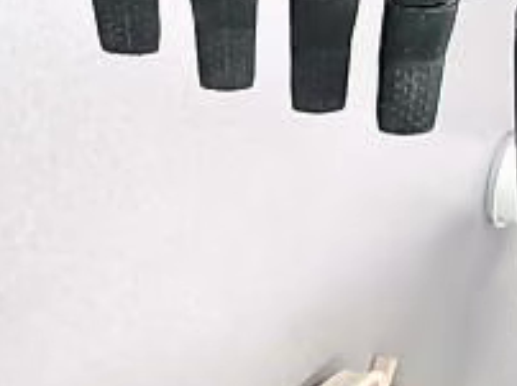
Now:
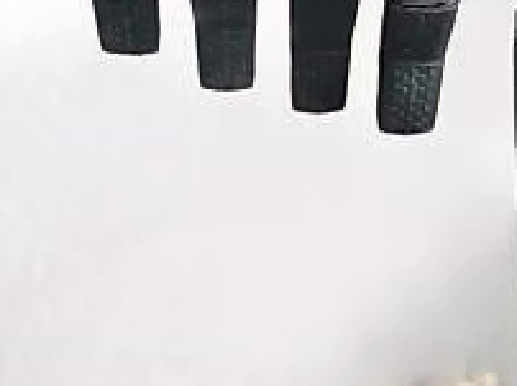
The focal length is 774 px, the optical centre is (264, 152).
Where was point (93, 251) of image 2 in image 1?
[80, 211]
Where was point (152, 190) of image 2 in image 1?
[143, 159]
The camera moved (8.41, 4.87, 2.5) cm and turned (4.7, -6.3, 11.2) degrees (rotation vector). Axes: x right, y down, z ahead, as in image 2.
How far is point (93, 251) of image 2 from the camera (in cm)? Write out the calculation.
Same point in image 1: (80, 211)
Lens distortion: small
With the camera's turn undone = (80, 211) rotated by (-4.7, 6.3, -11.2) degrees = (187, 300)
Parallax in x = 187 - 93 = 94 px
Pixels from centre = 187 - 264 = -77 px
Depth = (focal length * move right - pixels from centre * move ahead) / parallax = (774 * 8.41 - (-77) * 2.5) / 94 = (6509.34 - (-192.5)) / 94 = 6701.84 / 94 = 71.3 cm
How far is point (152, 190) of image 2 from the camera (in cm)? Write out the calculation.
Same point in image 1: (143, 159)
Lens distortion: small
With the camera's turn undone = (143, 159) rotated by (-4.7, 6.3, -11.2) degrees = (238, 237)
Parallax in x = 238 - 152 = 86 px
Pixels from centre = 238 - 264 = -26 px
Depth = (focal length * move right - pixels from centre * move ahead) / parallax = (774 * 8.41 - (-26) * 2.5) / 86 = (6509.34 - (-65)) / 86 = 6574.34 / 86 = 76.4 cm
